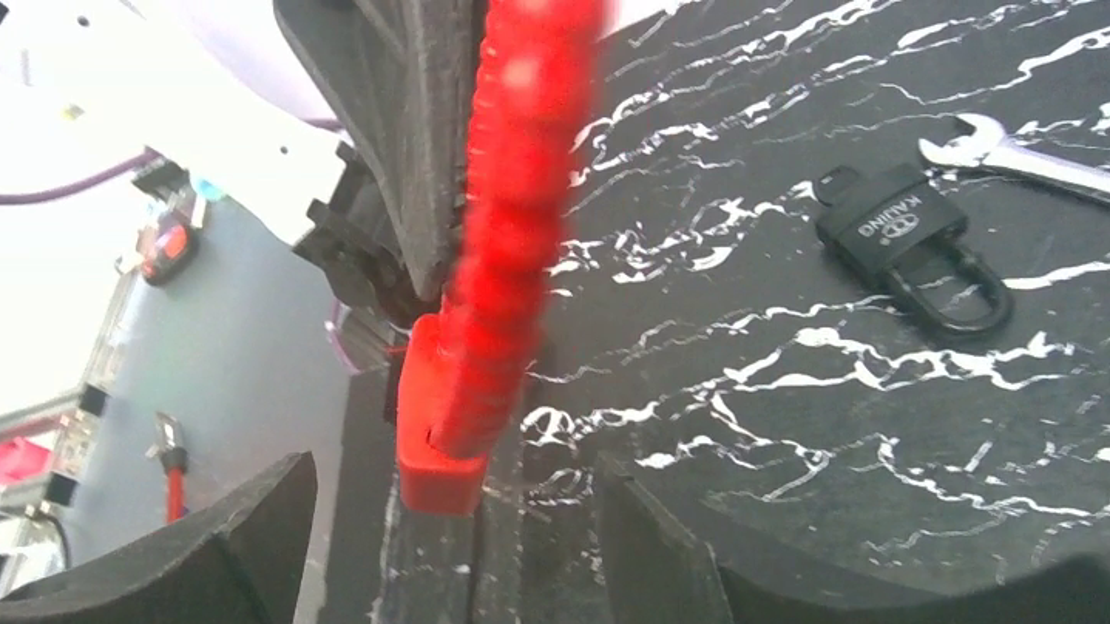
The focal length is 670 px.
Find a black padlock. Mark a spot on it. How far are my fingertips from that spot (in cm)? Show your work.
Where the fingertips would meet: pixel (454, 463), depth ~ 14.9 cm
Black padlock: pixel (886, 217), depth ~ 35.3 cm
Forward = object depth - fingertip depth = 35.3 - 14.9 = 20.4 cm
Right of the fingertips ~ 22.8 cm
Down from the fingertips ~ -10.5 cm
Straight-line distance = sqrt(forward**2 + right**2 + down**2) = sqrt(20.4**2 + 22.8**2 + (-10.5)**2) = 32.3 cm
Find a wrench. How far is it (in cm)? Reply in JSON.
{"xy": [982, 150], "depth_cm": 36.5}
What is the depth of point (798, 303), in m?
0.39
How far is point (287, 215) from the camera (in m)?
0.42
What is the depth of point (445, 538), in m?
0.45
